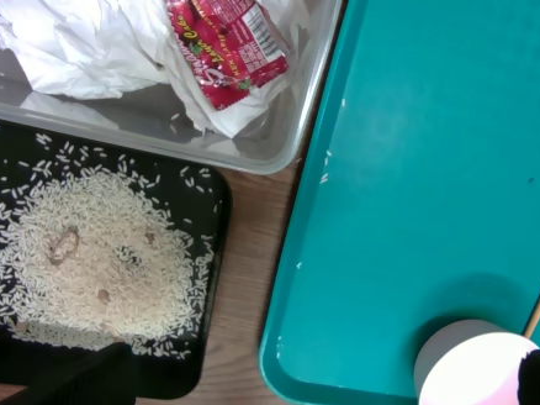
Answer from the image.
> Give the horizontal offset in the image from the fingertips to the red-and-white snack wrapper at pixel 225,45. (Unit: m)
0.068 metres to the left
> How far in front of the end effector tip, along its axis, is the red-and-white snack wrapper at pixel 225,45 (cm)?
roughly 21.2 centimetres
